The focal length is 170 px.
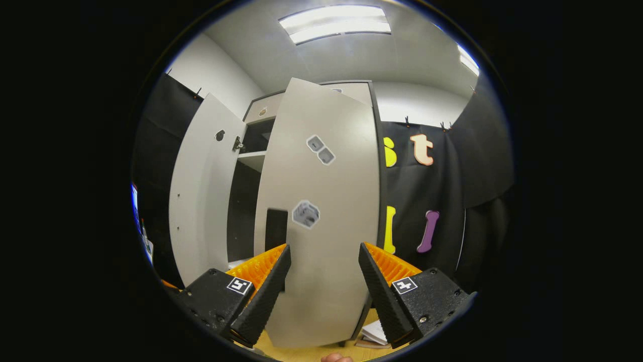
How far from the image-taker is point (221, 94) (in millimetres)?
1431

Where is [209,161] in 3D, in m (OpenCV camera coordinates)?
(-0.361, -0.085, 0.403)

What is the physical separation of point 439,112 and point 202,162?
68.57 inches

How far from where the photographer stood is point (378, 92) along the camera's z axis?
4.111 feet

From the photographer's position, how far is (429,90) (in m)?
1.157

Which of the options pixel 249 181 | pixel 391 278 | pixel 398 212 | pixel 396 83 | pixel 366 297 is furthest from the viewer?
pixel 396 83

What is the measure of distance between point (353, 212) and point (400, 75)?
6.581 feet

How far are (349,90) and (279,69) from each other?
1957mm

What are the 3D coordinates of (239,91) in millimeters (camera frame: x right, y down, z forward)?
(-1195, -1526, 1661)

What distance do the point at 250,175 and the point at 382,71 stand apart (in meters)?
1.910

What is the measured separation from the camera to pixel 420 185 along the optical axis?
80.9cm

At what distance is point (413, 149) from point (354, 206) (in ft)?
2.820

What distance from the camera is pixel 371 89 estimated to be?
1.348 ft

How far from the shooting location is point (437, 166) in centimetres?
84.4

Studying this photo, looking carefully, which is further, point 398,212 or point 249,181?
point 398,212

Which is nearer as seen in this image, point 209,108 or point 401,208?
point 209,108

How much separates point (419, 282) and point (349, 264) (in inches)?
9.02

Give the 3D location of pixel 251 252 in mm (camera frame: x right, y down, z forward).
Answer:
(-337, 364, 636)

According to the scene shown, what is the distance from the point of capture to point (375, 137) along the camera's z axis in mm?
348

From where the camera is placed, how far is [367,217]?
297 mm

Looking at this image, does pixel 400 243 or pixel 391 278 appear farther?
pixel 400 243

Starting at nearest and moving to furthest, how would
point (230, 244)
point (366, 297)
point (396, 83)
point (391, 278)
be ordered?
point (391, 278)
point (366, 297)
point (230, 244)
point (396, 83)

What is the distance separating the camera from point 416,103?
1110 mm
